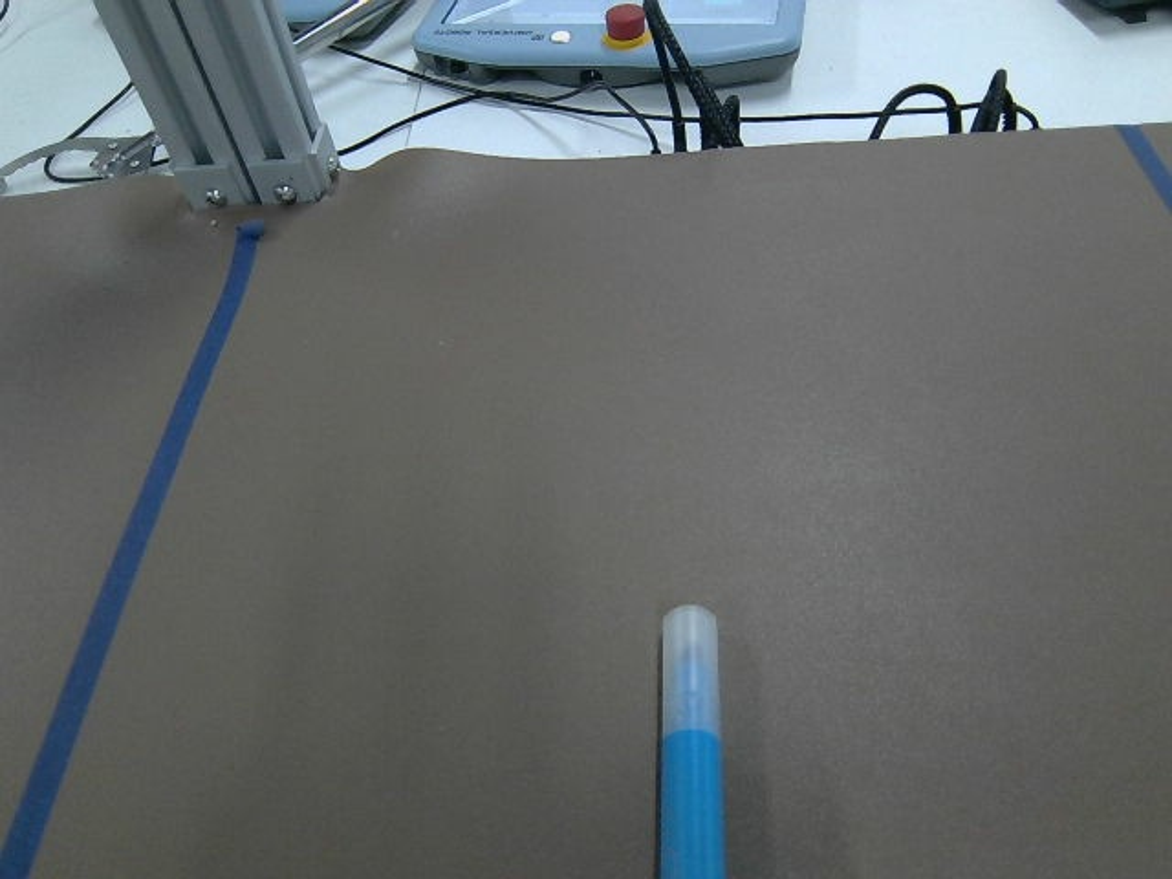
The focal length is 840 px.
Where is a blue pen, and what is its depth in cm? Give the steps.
Pixel: (689, 782)
Endpoints: (661, 742), (718, 742)
Size in the image = 718 - 661 = 57 px
True size ≈ 1.5 cm
Distance from the camera = focal length · true size / size in the image = 840 · 1.5 / 57 = 22.1 cm
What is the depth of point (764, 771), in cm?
22.5
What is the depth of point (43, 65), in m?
0.75
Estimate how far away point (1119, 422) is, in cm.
28.7
